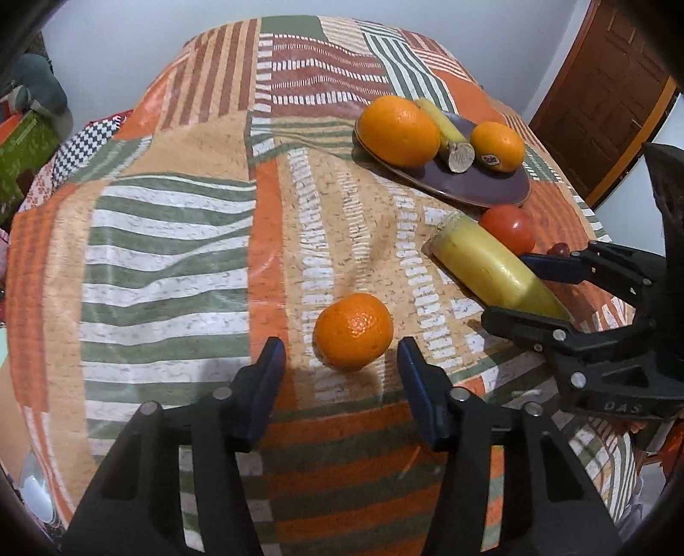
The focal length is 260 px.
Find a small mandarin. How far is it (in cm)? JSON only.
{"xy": [352, 330], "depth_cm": 11.1}
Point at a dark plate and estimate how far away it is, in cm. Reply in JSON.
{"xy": [462, 185], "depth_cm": 21.1}
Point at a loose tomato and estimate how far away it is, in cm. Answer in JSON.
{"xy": [508, 228], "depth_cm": 15.2}
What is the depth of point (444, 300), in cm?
15.0
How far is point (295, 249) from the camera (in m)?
0.144
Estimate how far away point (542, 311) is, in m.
0.123
